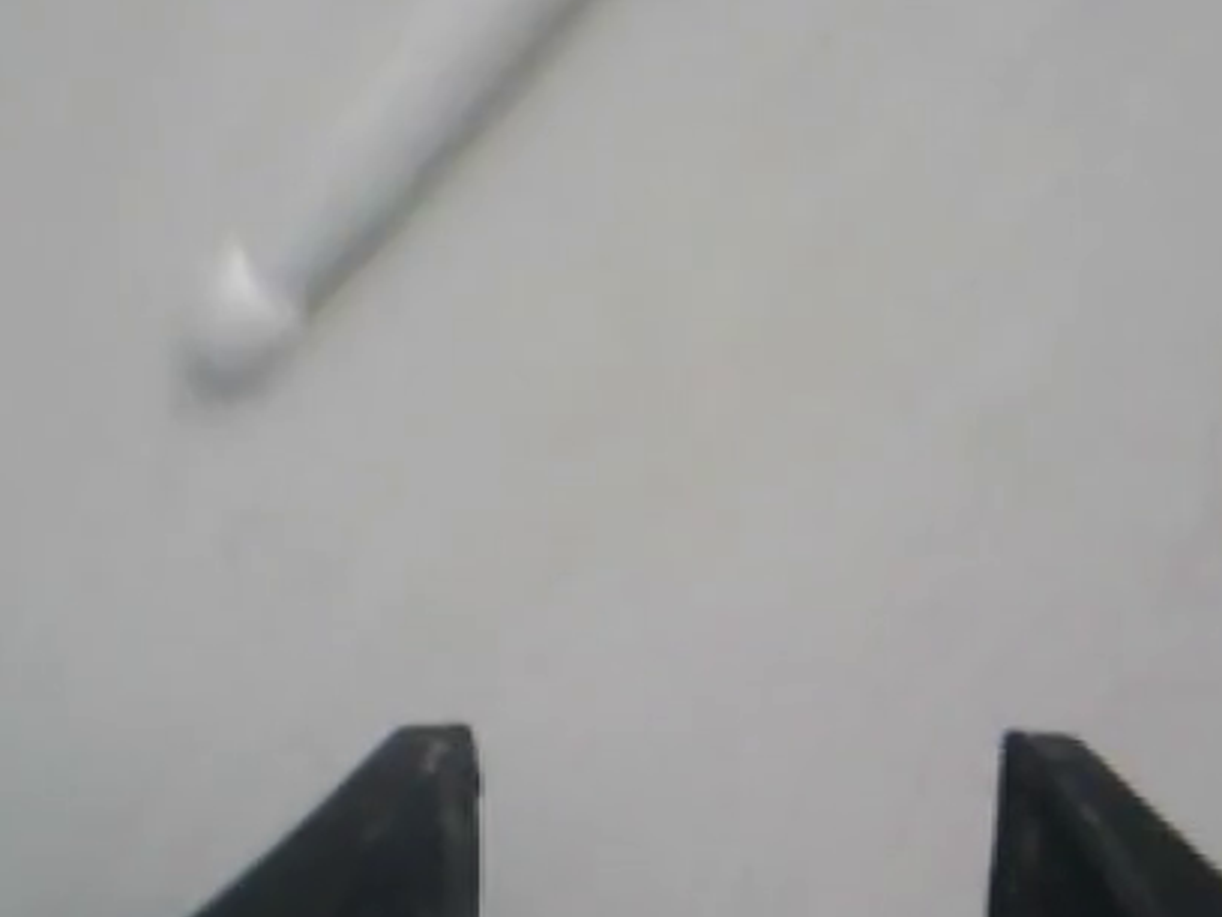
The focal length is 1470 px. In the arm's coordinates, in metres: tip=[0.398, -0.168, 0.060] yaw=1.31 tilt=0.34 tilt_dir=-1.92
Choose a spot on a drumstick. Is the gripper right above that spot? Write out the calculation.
Drumstick: at (423, 76)
Where the gripper would land: (954, 499)
Error right in the picture ≈ -0.077 m
Error up in the picture ≈ 0.051 m
Picture right, in the arm's axes = (cos(yaw), sin(yaw)) = (cos(1.31), sin(1.31)) = (0.258, 0.966)
Picture up, in the arm's axes = (-sin(yaw), cos(yaw)) = (-0.966, 0.258)
Move = error right × picture right + error up × picture up = -0.077 × (0.258, 0.966) + 0.051 × (-0.966, 0.258) = (-0.069, -0.061) m
Goal = tip + move = (0.398, -0.168) + (-0.069, -0.061) = (0.329, -0.229) m
Distance to move = √((-0.069)² + (-0.061)²) = 0.092 m
Lined up (within 0.02 m)? 0.092 ≥ 0.02, so no
